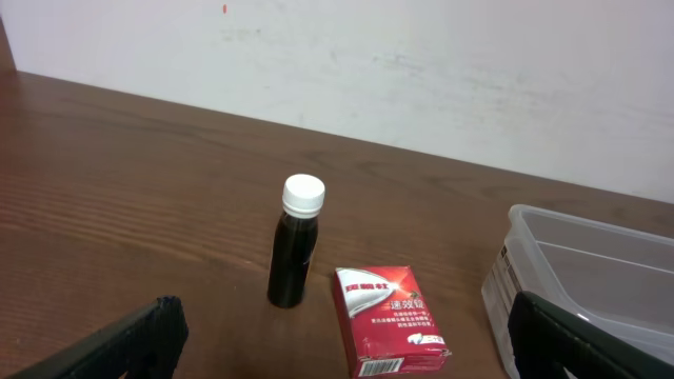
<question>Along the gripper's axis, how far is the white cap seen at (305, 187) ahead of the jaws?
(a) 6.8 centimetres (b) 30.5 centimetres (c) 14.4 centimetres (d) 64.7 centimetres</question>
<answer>c</answer>
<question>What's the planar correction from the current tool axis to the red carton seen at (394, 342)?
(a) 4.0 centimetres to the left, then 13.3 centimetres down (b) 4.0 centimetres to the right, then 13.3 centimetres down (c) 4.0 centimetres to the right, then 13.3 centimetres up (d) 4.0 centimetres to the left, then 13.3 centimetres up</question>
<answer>b</answer>
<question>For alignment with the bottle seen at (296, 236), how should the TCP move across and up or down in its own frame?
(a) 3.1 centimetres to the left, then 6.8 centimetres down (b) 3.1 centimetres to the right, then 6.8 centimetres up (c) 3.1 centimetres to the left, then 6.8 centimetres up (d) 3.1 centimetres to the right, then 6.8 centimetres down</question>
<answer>a</answer>
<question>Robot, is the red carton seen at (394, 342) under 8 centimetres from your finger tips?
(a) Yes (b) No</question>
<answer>b</answer>
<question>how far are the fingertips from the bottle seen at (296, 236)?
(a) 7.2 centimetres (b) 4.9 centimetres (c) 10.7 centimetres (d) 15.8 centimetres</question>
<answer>d</answer>
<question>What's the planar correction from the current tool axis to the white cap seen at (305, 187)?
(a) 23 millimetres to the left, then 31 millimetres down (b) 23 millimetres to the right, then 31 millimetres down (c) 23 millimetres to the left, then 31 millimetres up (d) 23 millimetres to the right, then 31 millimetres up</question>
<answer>a</answer>
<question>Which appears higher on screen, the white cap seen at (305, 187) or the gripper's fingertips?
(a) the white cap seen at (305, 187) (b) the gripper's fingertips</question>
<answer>a</answer>
